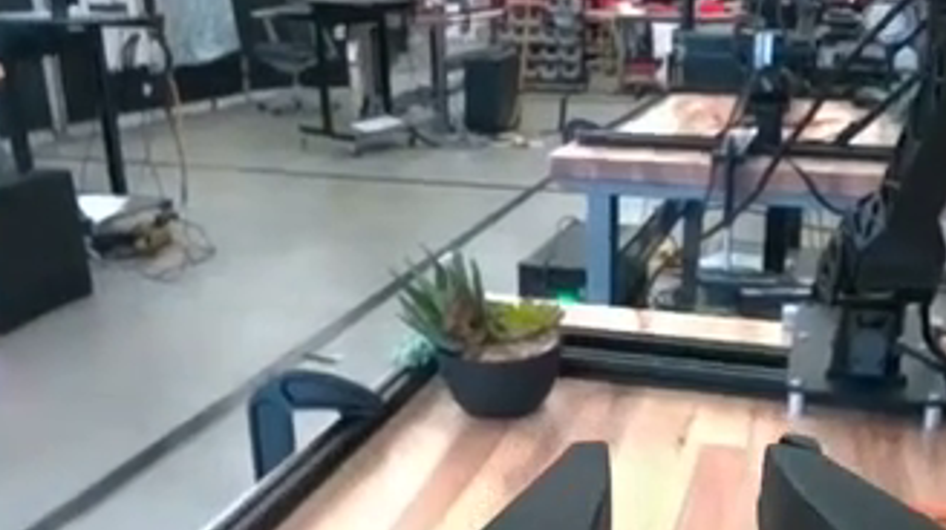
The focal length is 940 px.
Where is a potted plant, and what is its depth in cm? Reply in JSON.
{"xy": [488, 335], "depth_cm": 72.4}
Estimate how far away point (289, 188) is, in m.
4.961
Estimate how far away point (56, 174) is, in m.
3.263
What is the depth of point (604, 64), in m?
5.235
